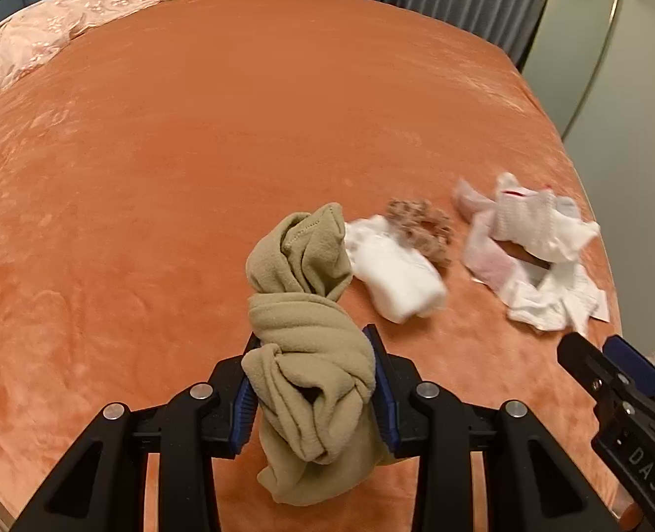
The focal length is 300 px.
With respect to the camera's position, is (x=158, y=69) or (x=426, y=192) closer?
(x=426, y=192)

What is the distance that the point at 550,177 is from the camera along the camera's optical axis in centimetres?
38.9

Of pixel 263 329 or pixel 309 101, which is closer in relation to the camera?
pixel 263 329

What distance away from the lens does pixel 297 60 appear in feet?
1.454

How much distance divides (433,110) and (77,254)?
0.500 meters

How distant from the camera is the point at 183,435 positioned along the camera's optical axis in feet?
0.188

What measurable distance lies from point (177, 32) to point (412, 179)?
2.204ft

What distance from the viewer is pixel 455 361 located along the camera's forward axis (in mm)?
213

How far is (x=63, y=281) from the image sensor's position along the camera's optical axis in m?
0.185

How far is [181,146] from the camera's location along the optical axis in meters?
0.286

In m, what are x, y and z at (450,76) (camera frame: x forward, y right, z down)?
(0.525, 0.271, -0.401)

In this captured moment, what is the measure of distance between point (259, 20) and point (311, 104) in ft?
1.621

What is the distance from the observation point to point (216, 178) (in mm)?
269

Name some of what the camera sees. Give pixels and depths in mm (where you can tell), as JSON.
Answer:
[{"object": "knotted olive-tan cloth", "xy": [306, 328], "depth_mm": 88}, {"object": "pink quilt", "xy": [16, 47]}, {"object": "orange bed cover", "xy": [212, 141], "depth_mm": 297}, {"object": "brown scrunchie", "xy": [420, 226]}, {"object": "crumpled white tissue", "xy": [398, 276], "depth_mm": 202}]

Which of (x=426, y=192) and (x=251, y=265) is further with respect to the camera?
(x=426, y=192)

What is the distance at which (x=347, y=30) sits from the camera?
0.599 m

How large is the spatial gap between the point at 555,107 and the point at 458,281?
211.3cm

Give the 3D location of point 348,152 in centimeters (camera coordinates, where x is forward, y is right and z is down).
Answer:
(31.8, 2.4, -12.5)
